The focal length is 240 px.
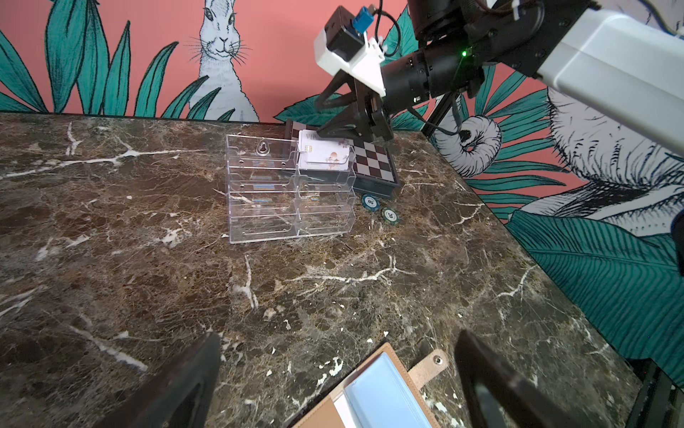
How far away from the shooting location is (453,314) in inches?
15.59

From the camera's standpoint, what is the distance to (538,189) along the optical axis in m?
0.614

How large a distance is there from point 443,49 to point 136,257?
42.5 centimetres

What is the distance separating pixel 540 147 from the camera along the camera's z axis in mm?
601

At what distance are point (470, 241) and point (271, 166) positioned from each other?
0.450 metres

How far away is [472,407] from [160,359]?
0.931ft

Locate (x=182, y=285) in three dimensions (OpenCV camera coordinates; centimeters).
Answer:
(-18.3, 8.8, 28.7)

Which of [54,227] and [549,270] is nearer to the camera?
[54,227]

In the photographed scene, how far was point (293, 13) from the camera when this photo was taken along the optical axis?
443 mm

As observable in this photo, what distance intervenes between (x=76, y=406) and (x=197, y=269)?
139 mm

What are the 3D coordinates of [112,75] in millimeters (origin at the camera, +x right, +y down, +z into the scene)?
(-364, -200, 393)

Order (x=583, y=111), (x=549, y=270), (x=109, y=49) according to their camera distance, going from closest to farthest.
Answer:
(x=109, y=49) < (x=583, y=111) < (x=549, y=270)

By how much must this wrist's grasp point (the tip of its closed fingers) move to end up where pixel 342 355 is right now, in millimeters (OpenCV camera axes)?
(11, 123, 206)

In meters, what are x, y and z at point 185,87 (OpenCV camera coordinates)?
(-0.281, -0.209, 0.450)

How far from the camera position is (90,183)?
0.322m

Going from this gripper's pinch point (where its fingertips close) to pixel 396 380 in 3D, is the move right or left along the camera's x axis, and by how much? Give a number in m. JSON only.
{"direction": "right", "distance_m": 0.076}

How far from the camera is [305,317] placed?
31.3cm

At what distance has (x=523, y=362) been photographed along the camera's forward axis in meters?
0.384

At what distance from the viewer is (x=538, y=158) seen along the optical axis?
607mm

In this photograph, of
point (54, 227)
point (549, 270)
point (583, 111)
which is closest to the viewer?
point (54, 227)

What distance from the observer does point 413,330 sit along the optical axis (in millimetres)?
353

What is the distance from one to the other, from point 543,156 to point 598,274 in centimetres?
27.6

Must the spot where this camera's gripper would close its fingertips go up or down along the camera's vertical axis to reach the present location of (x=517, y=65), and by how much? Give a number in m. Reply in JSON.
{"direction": "up", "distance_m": 0.175}

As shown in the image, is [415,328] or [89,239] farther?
[415,328]

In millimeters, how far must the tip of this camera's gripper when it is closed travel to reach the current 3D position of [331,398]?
224

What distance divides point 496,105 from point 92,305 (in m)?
0.900

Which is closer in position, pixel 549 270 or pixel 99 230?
pixel 99 230
